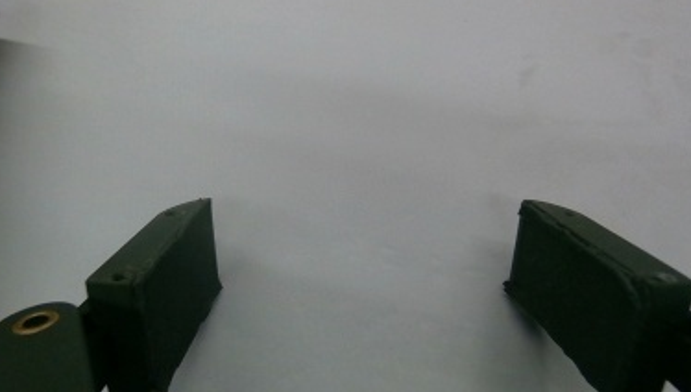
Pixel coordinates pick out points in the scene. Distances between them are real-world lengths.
Going straight from pixel [305, 211] to pixel [220, 126] covers five centimetres.
Measured from the camera, pixel [460, 331] is twelve centimetres away.
Of pixel [71, 217] and pixel [562, 134], the one nearer the lens is pixel [71, 217].
Measured point to point, pixel [460, 331] and pixel [553, 274] are four centimetres apart.
Looking through the camera, pixel [220, 126] is about fifteen centimetres away.
